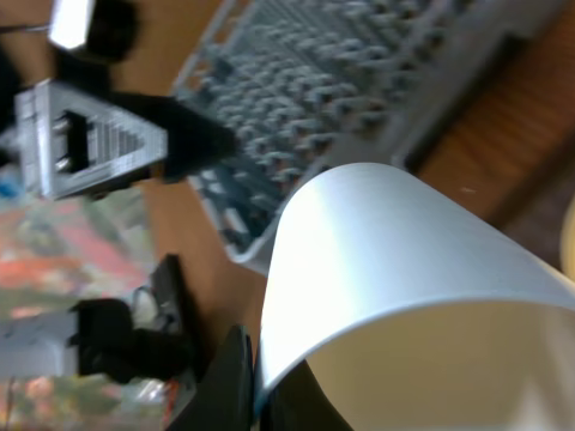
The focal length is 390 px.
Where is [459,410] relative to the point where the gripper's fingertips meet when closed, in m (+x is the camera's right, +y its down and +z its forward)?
(0.058, 0.021, 0.021)

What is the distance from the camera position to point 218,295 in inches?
21.57

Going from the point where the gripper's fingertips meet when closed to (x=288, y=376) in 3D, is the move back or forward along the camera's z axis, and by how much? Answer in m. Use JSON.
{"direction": "back", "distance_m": 0.028}

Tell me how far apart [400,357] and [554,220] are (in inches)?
9.25

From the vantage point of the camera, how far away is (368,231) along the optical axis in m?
0.082

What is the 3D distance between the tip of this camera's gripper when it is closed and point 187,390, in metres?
0.438

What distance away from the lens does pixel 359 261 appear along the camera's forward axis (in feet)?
0.234

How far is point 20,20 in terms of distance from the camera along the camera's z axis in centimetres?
68.3

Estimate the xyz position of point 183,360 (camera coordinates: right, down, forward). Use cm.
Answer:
(-13.6, 19.1, 49.8)

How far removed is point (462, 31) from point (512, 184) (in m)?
0.134

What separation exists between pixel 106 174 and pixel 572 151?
323mm

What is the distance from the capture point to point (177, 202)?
755 mm

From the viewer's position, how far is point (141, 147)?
0.627 ft

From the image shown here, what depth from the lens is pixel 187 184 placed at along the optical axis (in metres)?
0.754

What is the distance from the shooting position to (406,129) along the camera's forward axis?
1.198ft

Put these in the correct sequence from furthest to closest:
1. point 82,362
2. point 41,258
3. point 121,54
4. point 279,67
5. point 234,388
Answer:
point 41,258, point 279,67, point 82,362, point 121,54, point 234,388

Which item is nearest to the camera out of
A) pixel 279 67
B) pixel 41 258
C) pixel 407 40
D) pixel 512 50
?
pixel 407 40

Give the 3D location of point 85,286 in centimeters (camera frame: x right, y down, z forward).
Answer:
(-57.7, 20.4, 106.1)

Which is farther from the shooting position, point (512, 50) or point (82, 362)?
point (82, 362)

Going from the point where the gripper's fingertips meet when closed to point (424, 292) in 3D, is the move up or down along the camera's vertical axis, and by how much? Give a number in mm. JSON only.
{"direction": "up", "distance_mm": 23}

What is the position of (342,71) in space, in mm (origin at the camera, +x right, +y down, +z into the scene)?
(68, -182, 497)

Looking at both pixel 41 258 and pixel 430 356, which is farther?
pixel 41 258

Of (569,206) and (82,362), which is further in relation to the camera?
(82,362)

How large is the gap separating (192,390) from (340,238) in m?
0.459

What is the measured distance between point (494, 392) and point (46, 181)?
0.217 metres

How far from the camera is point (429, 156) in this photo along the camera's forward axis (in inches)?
15.29

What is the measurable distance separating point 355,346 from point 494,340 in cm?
3.9
